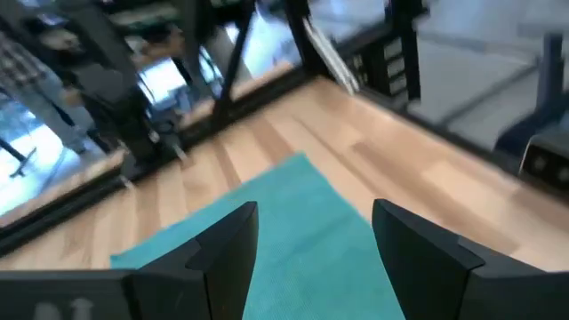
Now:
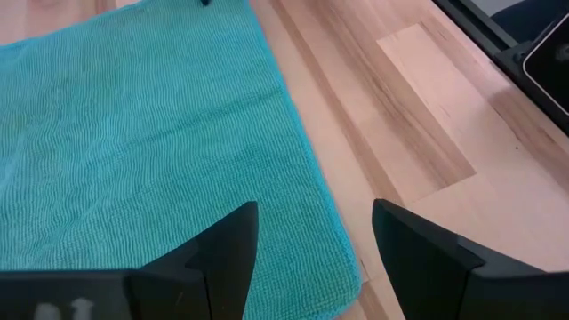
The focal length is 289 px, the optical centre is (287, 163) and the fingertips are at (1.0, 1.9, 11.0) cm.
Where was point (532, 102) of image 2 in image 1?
[542, 194]
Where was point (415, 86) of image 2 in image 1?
[456, 197]
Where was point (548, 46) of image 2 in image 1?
[529, 159]
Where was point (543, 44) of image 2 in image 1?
[526, 156]
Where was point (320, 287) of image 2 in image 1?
out of view
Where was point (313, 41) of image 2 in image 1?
[373, 178]
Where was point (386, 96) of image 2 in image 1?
[439, 205]
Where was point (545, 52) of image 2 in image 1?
[529, 161]
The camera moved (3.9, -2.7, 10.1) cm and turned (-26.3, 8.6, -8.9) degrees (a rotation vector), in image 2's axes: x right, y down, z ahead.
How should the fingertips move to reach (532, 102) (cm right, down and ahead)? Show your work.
In image 1: (542, 194)
Lens distortion: small
With the camera's turn undone = (542, 194) rotated by (26.3, -8.6, 8.9) degrees = (482, 95)
Parallax in x = 482 - 532 = -50 px
Pixels from centre = 482 - 287 = 195 px
Depth = (focal length · move right - pixels from centre · move ahead) / parallax = (289 · 3.9 - 195 · 10.1) / (-50) = (1127.1 - 1969.5) / (-50) = -842.4 / (-50) = 16.8 cm
Right of the camera ≈ 14.5 cm
Down from the camera ≈ -3.6 cm
Offset = (right, down, depth) - fingertips = (14.5, -3.6, 16.8) - (1.0, 1.9, 11.0) = (13.5, -5.5, 5.8) cm
Between the fingers? no
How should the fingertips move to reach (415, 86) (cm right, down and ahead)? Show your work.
In image 1: (456, 197)
Lens distortion: small
With the camera's turn undone = (456, 197) rotated by (26.3, -8.6, 8.9) degrees = (409, 85)
Parallax in x = 409 - 415 = -6 px, too small to triangulate
Depth by eye ≈ 18.9 cm
Right of the camera = (x - centre x) · depth / focal length = (415 - 287) · 18.9 / 289 = 8.4 cm
Down from the camera = (y - centre y) · depth / focal length = (86 - 163) · 18.9 / 289 = -5.0 cm
Offset = (right, down, depth) - fingertips = (8.4, -5.0, 18.9) - (1.0, 1.9, 11.0) = (7.4, -6.9, 7.9) cm
Between the fingers? no
